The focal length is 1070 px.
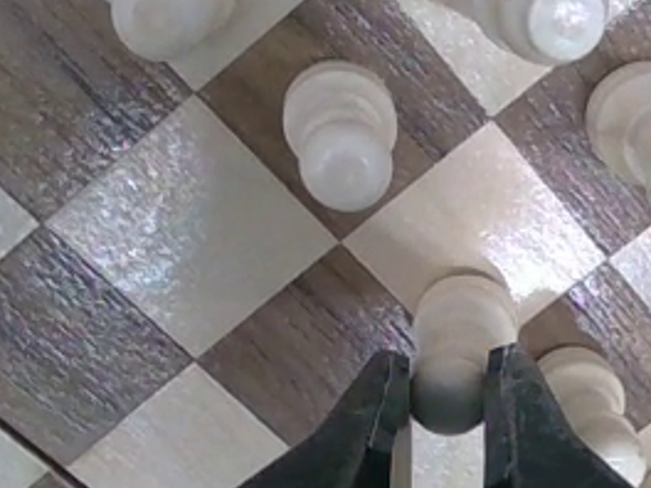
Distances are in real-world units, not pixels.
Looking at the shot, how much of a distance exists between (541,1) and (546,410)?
0.044 meters

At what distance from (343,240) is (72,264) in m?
0.040

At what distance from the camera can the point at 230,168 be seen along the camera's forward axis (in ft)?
0.522

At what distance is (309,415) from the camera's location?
0.576 feet

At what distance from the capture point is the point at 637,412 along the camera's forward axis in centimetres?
17.8

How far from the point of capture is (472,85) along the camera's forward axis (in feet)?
0.508

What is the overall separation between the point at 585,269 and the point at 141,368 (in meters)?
0.071

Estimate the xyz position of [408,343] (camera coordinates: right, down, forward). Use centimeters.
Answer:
(1.4, 1.6, 17.1)

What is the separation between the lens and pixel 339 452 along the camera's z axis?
0.348 ft

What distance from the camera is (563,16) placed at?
0.109m

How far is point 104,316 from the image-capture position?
168 mm

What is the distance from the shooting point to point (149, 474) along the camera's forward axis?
179 mm

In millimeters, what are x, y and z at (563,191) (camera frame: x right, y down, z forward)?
(37, -8, 162)

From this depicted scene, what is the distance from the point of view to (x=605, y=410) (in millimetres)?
169

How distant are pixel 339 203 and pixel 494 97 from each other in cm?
3.6

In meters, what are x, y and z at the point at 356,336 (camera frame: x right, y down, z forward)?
(0.006, 0.015, 0.170)

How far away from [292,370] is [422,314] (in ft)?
0.076
